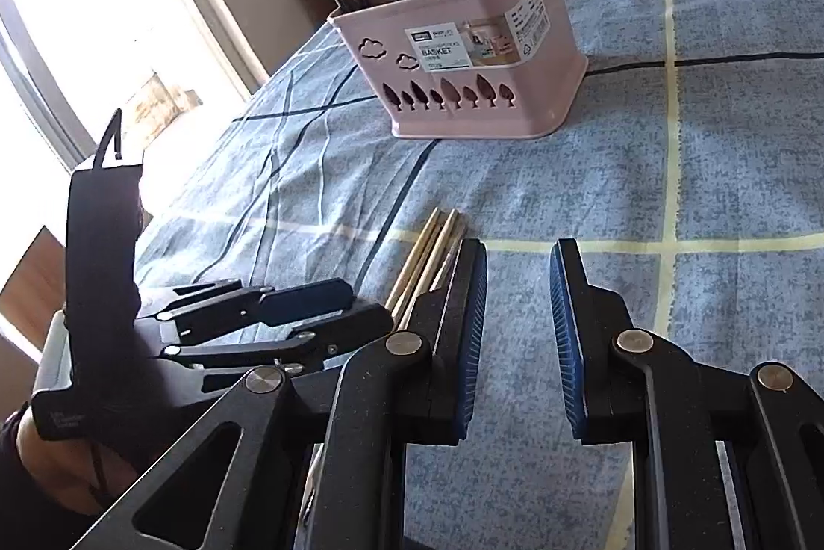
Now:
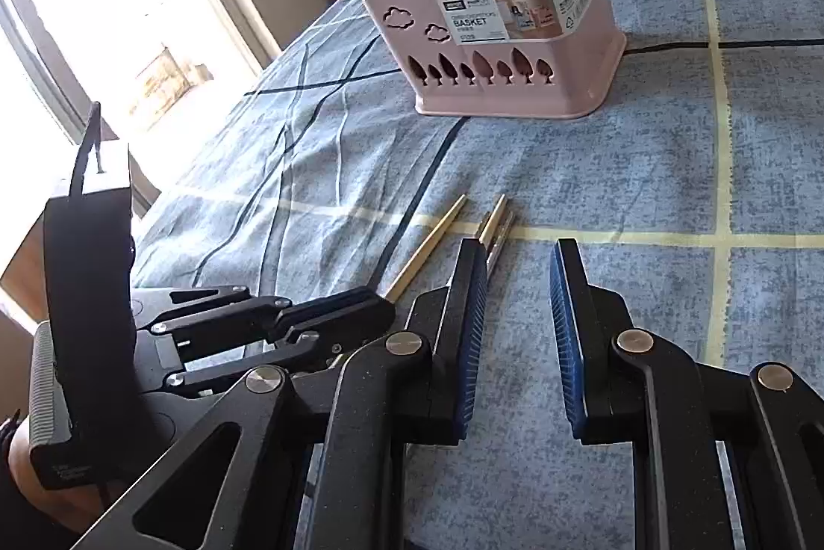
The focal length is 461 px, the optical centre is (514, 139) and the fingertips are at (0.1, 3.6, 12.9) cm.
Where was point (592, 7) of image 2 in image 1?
[550, 33]
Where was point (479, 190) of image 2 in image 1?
[448, 206]
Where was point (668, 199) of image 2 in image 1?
[618, 210]
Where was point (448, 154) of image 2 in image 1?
[420, 174]
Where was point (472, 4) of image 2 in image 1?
[437, 34]
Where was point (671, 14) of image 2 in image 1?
[631, 36]
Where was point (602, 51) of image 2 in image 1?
[563, 74]
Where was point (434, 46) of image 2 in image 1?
[405, 74]
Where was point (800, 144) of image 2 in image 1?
[745, 154]
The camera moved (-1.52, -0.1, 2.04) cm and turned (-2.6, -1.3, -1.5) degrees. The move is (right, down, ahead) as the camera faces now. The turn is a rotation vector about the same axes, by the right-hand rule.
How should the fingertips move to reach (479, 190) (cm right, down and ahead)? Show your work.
In image 1: (448, 206)
Lens distortion: too large to triangulate
Estimated depth ~ 25.3 cm
Right of the camera = (x - centre x) * depth / focal length = (479 - 514) * 25.3 / 461 = -1.9 cm
Down from the camera = (y - centre y) * depth / focal length = (190 - 139) * 25.3 / 461 = 2.8 cm
Offset = (right, down, depth) - fingertips = (-1.9, 2.8, 25.3) - (0.1, 3.6, 12.9) = (-2.0, -0.8, 12.4) cm
Would closing now pinch that exact spot? no
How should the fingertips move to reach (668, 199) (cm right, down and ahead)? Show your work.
In image 1: (618, 210)
Lens distortion: too large to triangulate
Estimated depth ~ 20.5 cm
Right of the camera ~ 7.2 cm
Down from the camera ~ 2.8 cm
Offset = (right, down, depth) - fingertips = (7.2, 2.8, 20.5) - (0.1, 3.6, 12.9) = (7.1, -0.8, 7.6) cm
Would closing now pinch that exact spot? no
